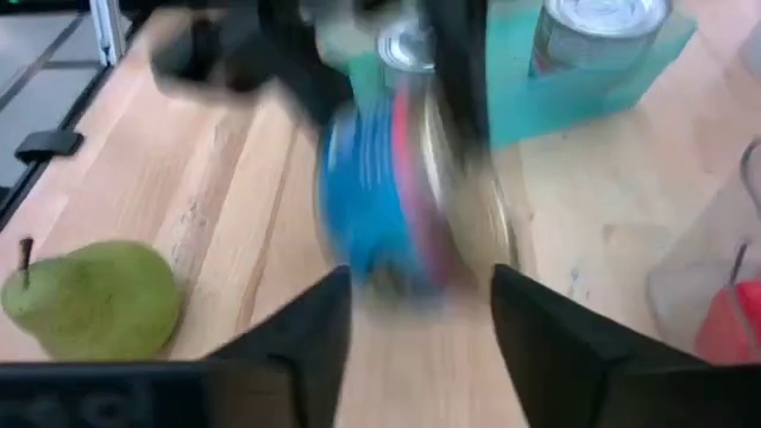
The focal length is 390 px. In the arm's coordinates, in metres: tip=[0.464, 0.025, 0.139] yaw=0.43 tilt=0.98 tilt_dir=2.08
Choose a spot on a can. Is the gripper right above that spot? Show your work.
Can: pixel (392, 214)
Spot straight below the gripper: (428, 385)
Offset right in the image ≈ -0.008 m
Offset up in the image ≈ 0.024 m
Image right, in the arm's axes = (cos(yaw), sin(yaw)) = (cos(0.43), sin(0.43)) = (0.909, 0.417)
Image up, in the arm's axes = (-sin(yaw), cos(yaw)) = (-0.417, 0.909)
Move = offset right × image right + offset up × image up = -0.008 × (0.909, 0.417) + 0.024 × (-0.417, 0.909) = (-0.017, 0.018) m
New position = tip + move = (0.464, 0.025) + (-0.017, 0.018) = (0.447, 0.043) m
Length of the move = √((-0.017)² + 0.018²) = 0.025 m
Lined up (within 0.02 m)? 0.025 ≥ 0.02, so no
